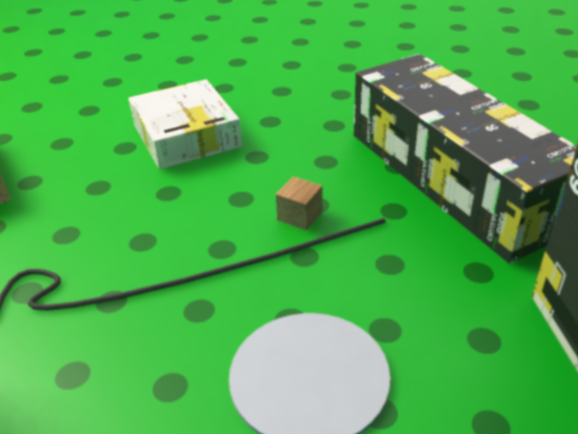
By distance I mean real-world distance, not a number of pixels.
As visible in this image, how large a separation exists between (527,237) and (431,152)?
0.095 m

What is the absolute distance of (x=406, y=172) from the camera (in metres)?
0.511

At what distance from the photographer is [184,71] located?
683 millimetres

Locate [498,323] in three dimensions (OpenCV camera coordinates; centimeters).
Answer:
(13.1, 6.7, 39.4)

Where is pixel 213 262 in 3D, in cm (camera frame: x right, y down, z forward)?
(-5.3, 3.2, 44.7)

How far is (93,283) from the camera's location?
0.435 meters

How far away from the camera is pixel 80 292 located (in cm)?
42.9

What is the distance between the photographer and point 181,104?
0.566 meters

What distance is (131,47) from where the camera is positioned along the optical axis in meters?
0.733

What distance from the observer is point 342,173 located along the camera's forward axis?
526 millimetres

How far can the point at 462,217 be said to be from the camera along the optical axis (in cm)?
46.4

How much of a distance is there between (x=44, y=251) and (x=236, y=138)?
7.27 inches

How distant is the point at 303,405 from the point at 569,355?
0.160m

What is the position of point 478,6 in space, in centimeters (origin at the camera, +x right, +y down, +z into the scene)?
(23.8, -26.4, 79.7)

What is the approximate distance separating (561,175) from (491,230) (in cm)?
6.0

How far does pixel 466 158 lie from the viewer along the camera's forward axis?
437 mm

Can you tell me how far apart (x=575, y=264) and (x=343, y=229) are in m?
0.169
